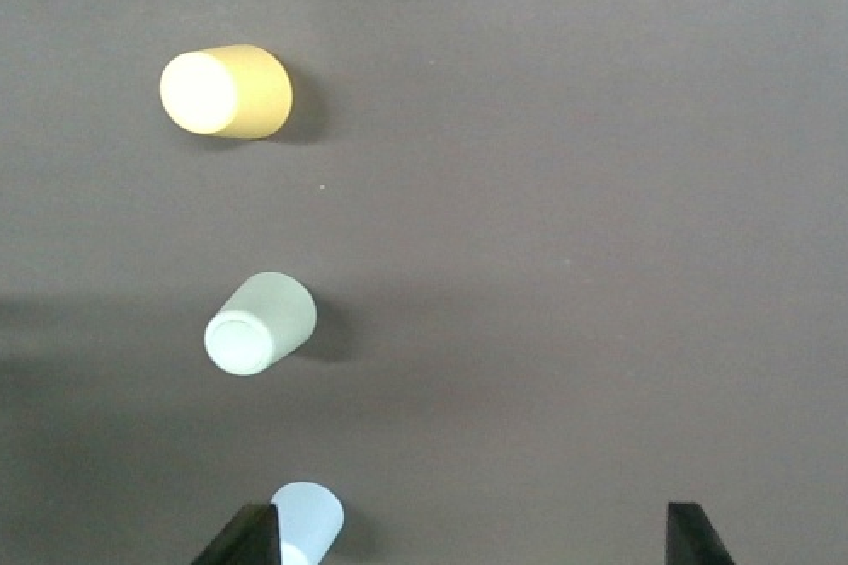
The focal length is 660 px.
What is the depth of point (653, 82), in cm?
53.8
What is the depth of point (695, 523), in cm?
13.7
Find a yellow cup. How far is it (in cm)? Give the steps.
Position in the image: (229, 89)
Edge pixels: (160, 91), (292, 91)
Span in pixels = 292 - 160 = 132 px
Actual span ≈ 10.3 cm
Depth = focal length × actual span / span in pixels = 660 × 10.3 / 132 = 51.5 cm
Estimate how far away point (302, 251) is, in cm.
58.8
